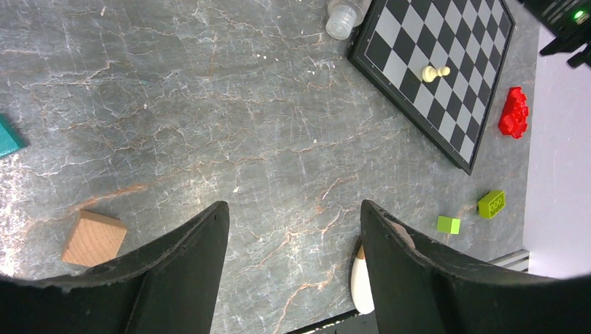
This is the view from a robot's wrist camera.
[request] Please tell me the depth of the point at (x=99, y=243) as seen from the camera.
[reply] About 0.212 m.
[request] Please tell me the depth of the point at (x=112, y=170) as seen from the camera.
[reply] About 0.240 m.
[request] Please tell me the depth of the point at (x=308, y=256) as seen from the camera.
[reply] About 0.357 m.
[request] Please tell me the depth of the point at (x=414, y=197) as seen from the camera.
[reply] About 0.465 m.
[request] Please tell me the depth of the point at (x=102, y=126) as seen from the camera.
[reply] About 0.234 m.
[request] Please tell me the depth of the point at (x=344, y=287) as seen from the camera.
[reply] About 0.393 m.
